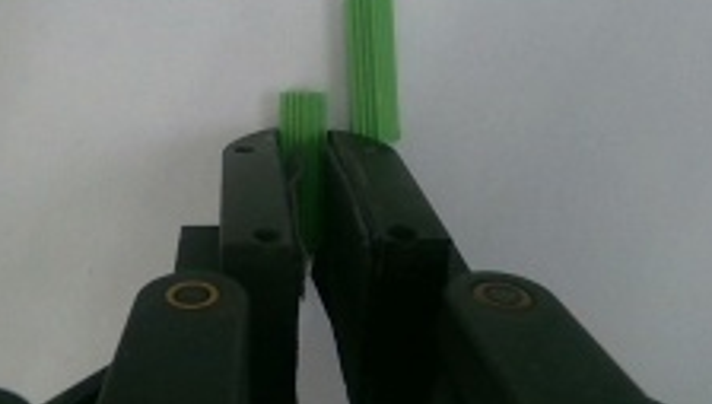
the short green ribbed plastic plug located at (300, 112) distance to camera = 112 millimeters
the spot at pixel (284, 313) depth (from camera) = 77 millimeters
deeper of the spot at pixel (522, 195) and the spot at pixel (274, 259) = the spot at pixel (522, 195)
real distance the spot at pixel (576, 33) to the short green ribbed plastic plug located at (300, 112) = 46 millimeters
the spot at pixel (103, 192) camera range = 110 millimeters
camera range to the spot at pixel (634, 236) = 126 millimeters
